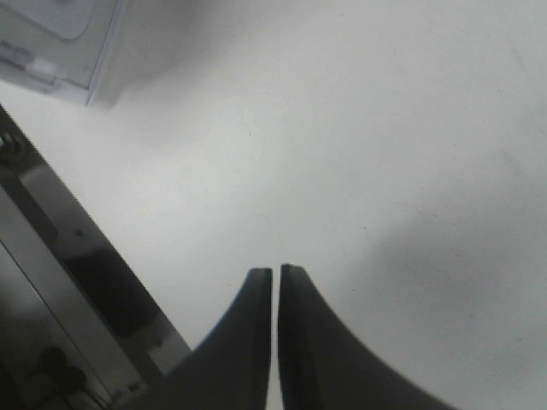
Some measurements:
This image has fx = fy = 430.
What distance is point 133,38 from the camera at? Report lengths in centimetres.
about 28.0 centimetres
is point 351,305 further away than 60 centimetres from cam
no
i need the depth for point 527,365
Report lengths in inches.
about 9.5 inches
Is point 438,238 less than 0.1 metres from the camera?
no
